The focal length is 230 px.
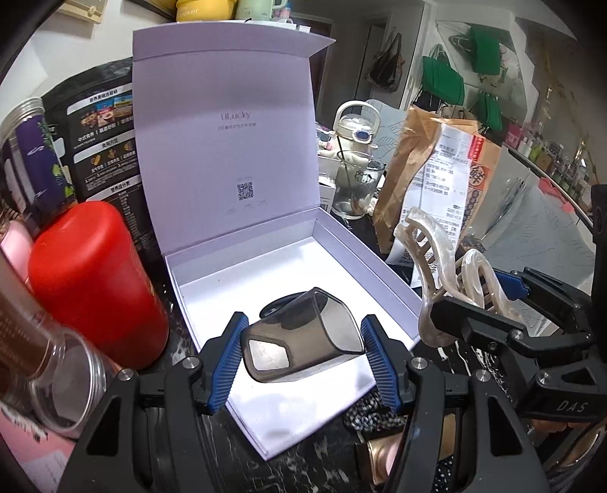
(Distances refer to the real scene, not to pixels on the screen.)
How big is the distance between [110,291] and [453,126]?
1.375ft

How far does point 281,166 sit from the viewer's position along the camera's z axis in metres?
0.27

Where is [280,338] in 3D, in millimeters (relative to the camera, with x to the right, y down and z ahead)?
(-9, 34, 91)

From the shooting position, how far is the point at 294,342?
8.8 centimetres

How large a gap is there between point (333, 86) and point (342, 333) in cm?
371.5

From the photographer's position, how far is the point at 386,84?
1.56 meters

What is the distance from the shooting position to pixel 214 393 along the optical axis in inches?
2.58

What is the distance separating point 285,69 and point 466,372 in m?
0.46

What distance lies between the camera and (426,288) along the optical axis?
12.8 centimetres

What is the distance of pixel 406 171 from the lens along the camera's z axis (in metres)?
0.29

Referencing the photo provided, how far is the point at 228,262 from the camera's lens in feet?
0.96

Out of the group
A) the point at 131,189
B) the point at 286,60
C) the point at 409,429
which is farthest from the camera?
the point at 286,60

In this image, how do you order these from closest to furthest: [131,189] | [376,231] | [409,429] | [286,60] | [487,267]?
[409,429] → [487,267] → [131,189] → [286,60] → [376,231]

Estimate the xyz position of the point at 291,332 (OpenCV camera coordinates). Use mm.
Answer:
(-4, 30, 89)

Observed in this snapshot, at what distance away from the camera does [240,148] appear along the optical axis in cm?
23.2

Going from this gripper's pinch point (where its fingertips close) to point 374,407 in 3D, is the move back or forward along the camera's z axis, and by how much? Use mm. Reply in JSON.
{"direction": "forward", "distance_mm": 42}

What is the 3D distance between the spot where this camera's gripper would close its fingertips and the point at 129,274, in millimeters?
131

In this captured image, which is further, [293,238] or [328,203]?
[328,203]

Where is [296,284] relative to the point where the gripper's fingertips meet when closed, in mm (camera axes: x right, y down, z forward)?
(-7, 1, 164)

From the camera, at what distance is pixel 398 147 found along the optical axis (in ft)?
0.99

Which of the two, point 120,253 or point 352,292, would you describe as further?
point 352,292

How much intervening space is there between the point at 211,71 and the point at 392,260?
343 mm

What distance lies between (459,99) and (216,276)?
2101 mm

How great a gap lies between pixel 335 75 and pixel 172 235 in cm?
361.1

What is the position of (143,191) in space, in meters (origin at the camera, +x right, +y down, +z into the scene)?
(-0.166, -0.068, 0.196)

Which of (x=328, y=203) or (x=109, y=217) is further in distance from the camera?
(x=328, y=203)

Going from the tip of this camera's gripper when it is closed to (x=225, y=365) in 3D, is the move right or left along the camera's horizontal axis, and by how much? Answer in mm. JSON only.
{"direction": "left", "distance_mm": 30}
